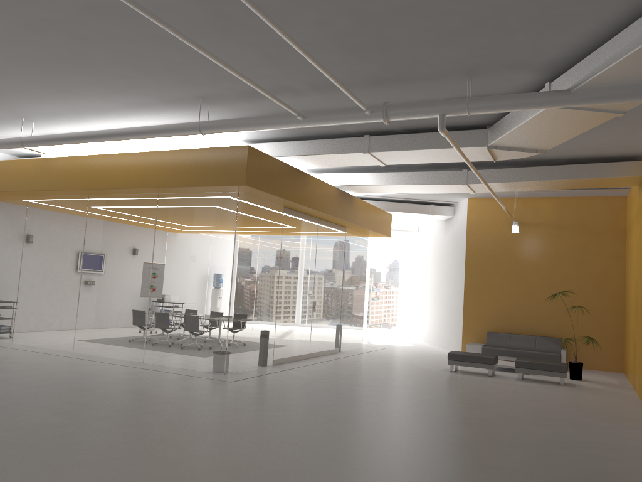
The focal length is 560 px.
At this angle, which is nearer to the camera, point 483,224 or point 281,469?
point 281,469

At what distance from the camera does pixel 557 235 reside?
588 inches

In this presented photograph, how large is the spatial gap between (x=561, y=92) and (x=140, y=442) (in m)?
6.05

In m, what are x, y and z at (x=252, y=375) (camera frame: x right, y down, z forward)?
(-1.23, 2.41, 9.97)

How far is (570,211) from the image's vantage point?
14.9 m

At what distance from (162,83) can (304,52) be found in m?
3.31

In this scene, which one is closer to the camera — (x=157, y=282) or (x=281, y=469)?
(x=281, y=469)

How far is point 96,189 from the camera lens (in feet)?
36.0

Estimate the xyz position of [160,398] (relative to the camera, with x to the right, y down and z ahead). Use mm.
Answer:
(-2184, 2142, 7552)

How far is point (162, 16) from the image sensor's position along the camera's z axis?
613cm

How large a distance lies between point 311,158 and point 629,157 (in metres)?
6.08

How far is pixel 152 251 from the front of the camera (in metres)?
10.8

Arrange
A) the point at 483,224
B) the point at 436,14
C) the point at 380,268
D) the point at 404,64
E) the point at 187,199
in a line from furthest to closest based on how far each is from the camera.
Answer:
the point at 380,268
the point at 483,224
the point at 187,199
the point at 404,64
the point at 436,14

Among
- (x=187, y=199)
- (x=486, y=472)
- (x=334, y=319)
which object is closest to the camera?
(x=486, y=472)

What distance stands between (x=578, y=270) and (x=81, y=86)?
12.5 metres

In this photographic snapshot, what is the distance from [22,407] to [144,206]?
16.9ft

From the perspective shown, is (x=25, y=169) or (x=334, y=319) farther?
(x=334, y=319)

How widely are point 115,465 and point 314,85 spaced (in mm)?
5484

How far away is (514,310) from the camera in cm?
1520

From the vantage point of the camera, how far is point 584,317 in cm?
1446

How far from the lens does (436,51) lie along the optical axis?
259 inches

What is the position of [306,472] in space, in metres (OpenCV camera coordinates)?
(-0.13, 2.04, 4.91)

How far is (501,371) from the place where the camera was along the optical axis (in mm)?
12724
